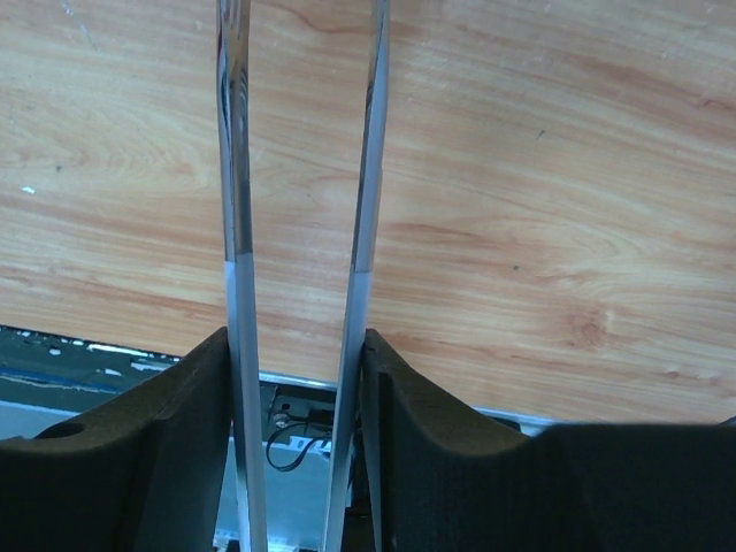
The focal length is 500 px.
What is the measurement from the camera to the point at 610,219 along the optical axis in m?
0.245

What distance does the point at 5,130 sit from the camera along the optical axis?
20.4 cm

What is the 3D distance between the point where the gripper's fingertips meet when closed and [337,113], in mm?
101

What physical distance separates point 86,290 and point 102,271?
2.4 cm

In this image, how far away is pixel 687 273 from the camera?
0.893 ft

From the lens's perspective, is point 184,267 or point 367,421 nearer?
point 367,421

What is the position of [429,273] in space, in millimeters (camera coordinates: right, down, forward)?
(32, -2, 274)

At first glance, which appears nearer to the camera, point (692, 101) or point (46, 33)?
point (46, 33)

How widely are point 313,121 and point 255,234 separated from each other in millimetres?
73

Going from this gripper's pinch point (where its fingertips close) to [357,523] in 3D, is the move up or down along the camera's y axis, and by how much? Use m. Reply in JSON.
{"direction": "down", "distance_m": 0.142}

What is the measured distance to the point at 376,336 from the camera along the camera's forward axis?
0.133 meters

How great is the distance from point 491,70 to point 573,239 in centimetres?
10.4

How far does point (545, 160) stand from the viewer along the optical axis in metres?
0.220

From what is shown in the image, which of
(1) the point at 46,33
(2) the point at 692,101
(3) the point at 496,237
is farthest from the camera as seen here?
(3) the point at 496,237

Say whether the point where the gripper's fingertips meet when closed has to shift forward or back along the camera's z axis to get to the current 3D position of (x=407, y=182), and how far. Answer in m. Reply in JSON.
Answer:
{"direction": "forward", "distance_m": 0.080}

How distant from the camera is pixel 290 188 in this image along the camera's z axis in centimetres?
23.1

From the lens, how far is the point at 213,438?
0.101 metres

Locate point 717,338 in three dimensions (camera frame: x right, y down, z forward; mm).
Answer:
(207, 37, 317)

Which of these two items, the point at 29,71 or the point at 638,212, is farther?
the point at 638,212

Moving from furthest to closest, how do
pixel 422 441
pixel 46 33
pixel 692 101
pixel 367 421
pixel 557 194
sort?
pixel 557 194 → pixel 692 101 → pixel 46 33 → pixel 367 421 → pixel 422 441

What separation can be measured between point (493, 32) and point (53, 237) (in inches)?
9.41

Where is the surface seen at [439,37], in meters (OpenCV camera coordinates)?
(0.025, -0.085, 0.179)

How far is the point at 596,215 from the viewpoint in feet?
0.797

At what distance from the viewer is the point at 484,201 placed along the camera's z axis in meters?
0.237

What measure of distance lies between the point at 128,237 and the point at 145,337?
100 mm

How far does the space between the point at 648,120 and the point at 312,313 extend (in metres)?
0.194

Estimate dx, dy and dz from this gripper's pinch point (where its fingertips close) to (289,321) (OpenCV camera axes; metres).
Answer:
(-0.029, 0.010, 0.163)
